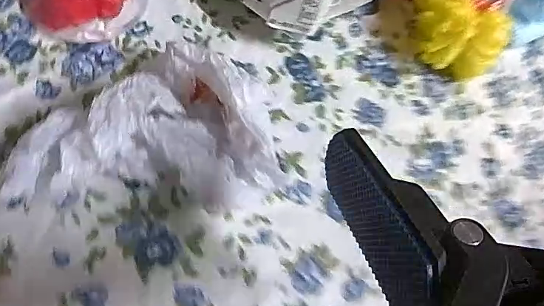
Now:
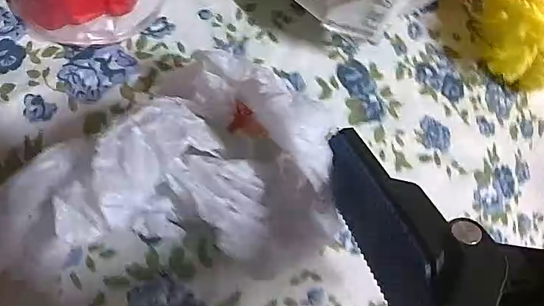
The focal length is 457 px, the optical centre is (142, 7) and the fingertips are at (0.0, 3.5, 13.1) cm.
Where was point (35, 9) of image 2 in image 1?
[43, 15]
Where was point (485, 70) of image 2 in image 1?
[420, 62]
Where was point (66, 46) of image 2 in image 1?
[68, 43]
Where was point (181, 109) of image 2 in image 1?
[152, 80]
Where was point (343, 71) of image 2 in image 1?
[290, 62]
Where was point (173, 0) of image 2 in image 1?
[151, 7]
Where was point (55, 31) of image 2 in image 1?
[59, 31]
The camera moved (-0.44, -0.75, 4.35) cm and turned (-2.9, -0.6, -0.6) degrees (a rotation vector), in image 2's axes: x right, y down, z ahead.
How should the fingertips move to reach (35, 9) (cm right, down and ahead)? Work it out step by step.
Same point in image 1: (43, 15)
Lens distortion: small
With the camera's turn undone = (43, 15) rotated by (2.9, 0.6, 0.6) degrees = (48, -9)
Disparity in y = -9 - 9 = -18 px
Pixels from centre = -9 - 7 = -16 px
Depth = (focal length · move down - pixels from centre · move ahead) / disparity = (457 · (-0.75) - (-16) · 4.35) / (-18) = (-342.75 - (-69.6)) / (-18) = -273.15 / (-18) = 15.2 cm
Right of the camera = (x - centre x) · depth / focal length = (35 - 142) · 15.2 / 457 = -3.6 cm
Down from the camera = (y - centre y) · depth / focal length = (9 - 7) · 15.2 / 457 = 0.1 cm
From the fingertips = (right, down, depth) - fingertips = (-3.6, 0.1, 15.2) - (0.0, 3.5, 13.1) = (-3.6, -3.4, 2.1) cm
Would closing now pinch that exact spot? no
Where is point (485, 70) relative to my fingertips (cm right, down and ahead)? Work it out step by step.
Same point in image 1: (420, 62)
Lens distortion: too large to triangulate
Depth ≈ 15.2 cm
Right of the camera ≈ 14.5 cm
Down from the camera ≈ 2.7 cm
From the fingertips = (right, down, depth) - fingertips = (14.5, 2.7, 15.2) - (0.0, 3.5, 13.1) = (14.5, -0.8, 2.1) cm
Would closing now pinch that exact spot? no
